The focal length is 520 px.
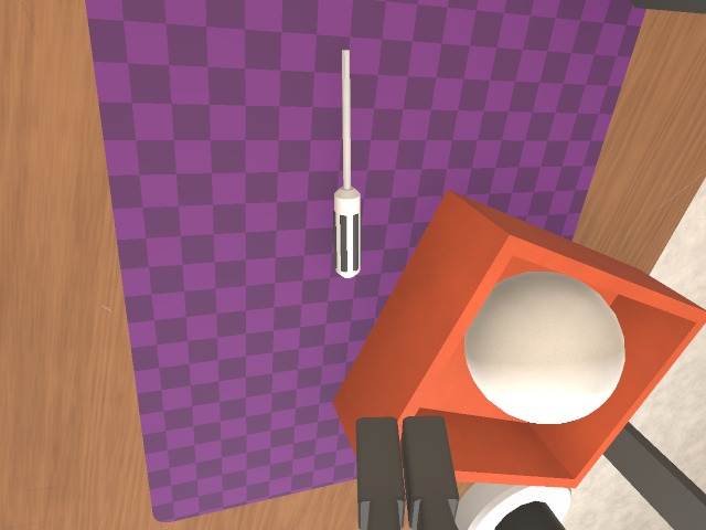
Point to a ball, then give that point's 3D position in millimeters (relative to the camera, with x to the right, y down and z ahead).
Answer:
[545,348], at (81, 35, 219)

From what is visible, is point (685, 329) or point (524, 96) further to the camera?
point (685, 329)

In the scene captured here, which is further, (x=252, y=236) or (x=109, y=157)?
(x=252, y=236)

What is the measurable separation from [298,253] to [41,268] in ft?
0.325

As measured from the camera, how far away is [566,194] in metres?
0.266

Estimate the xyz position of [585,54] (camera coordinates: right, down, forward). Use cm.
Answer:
(10.3, -9.3, 23.0)

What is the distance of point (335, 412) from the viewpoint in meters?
0.285

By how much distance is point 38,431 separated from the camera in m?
0.228

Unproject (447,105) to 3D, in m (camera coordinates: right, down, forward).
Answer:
(0.040, -0.067, 0.220)

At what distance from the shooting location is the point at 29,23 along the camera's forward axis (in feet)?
0.523

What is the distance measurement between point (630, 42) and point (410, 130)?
111 mm

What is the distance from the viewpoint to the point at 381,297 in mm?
257

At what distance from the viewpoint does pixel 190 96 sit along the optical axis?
184 mm

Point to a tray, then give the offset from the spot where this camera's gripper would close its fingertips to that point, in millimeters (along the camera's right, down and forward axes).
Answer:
(445, 313), offset (29, -17, 104)

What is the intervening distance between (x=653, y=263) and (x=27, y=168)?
12.84 inches

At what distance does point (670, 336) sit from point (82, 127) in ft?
0.972

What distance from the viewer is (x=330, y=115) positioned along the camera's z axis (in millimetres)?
205

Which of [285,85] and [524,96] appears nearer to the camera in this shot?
[285,85]

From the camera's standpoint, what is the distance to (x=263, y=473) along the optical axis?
288 mm

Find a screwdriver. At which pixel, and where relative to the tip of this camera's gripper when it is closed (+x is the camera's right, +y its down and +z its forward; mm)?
(346, 195), offset (-13, -65, 97)
